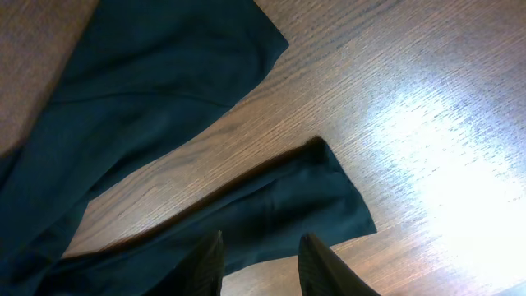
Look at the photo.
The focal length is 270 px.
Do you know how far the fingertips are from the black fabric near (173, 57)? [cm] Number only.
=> 17.2
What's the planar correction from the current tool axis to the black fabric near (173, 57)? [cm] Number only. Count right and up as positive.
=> [-7.0, 4.8]
